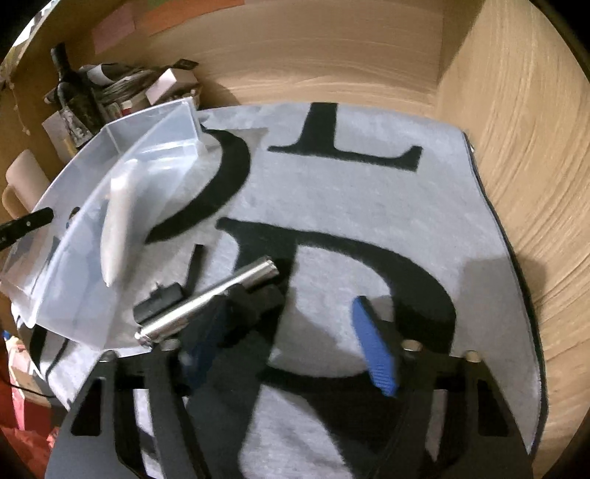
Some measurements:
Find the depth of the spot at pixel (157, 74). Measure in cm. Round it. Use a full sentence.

Measured from the camera, the spot at pixel (157, 74) is 26 centimetres away.

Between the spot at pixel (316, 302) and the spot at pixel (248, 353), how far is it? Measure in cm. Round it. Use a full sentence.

In the real scene, the spot at pixel (248, 353) and the spot at pixel (316, 302) are separated by 5 centimetres, point to point.

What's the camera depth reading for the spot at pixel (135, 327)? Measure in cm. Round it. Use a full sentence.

Along the camera's viewing axis, the spot at pixel (135, 327) is 13 centimetres out.

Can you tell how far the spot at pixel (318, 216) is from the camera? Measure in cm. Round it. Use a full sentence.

The spot at pixel (318, 216) sits 18 centimetres from the camera.

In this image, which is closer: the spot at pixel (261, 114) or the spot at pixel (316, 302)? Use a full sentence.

Looking at the spot at pixel (261, 114) and the spot at pixel (316, 302), what sits nearer the lens is the spot at pixel (316, 302).

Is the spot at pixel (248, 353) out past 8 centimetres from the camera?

Yep

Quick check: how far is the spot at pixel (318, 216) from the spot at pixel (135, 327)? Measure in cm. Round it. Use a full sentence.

The straight-line distance between the spot at pixel (318, 216) and the spot at pixel (135, 327) is 16 centimetres.

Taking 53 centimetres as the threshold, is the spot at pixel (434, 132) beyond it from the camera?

Nope

